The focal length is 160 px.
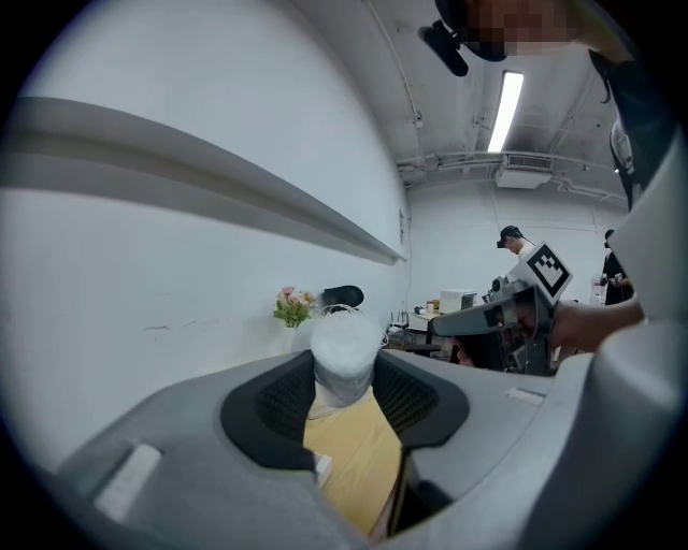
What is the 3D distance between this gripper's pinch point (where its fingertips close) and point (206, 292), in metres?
0.571

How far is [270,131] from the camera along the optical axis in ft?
1.437

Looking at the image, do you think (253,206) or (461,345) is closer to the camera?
(461,345)

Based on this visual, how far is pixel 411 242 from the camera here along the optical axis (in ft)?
10.689

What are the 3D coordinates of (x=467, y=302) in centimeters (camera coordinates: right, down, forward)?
(132.8, 34.0, 148.3)

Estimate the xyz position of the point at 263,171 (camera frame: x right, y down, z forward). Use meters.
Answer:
(-0.265, -0.332, 0.457)

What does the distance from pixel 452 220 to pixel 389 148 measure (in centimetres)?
188.7

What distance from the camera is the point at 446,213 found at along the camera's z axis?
292.9cm

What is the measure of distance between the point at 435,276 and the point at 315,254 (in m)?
2.852

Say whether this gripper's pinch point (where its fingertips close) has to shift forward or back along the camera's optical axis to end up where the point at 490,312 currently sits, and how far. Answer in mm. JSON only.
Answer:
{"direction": "forward", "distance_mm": 34}

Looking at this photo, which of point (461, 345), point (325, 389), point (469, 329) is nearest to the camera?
point (325, 389)

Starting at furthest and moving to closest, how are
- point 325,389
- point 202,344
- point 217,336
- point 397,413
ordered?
point 217,336
point 202,344
point 325,389
point 397,413

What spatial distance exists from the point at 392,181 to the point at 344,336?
8.464 feet

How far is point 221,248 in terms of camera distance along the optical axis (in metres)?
0.489

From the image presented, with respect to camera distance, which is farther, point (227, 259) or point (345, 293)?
point (345, 293)

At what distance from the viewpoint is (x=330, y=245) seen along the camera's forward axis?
108.0 cm

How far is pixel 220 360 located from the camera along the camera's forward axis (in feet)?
1.521

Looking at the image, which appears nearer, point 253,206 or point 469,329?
point 469,329

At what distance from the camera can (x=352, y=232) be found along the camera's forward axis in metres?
1.257

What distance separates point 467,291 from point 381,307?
1.066 metres

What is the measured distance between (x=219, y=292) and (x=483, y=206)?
4.109m

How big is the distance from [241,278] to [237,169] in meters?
0.390

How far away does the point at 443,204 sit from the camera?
296.7 cm

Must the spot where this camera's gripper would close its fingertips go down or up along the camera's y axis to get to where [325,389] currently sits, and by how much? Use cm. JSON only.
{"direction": "down", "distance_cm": 3.3}

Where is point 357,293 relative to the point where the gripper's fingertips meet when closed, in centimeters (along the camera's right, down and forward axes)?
(8.9, 10.8, 102.2)

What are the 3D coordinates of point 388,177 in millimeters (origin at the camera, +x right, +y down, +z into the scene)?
(590, -1228, 1919)

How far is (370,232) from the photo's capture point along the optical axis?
1.276m
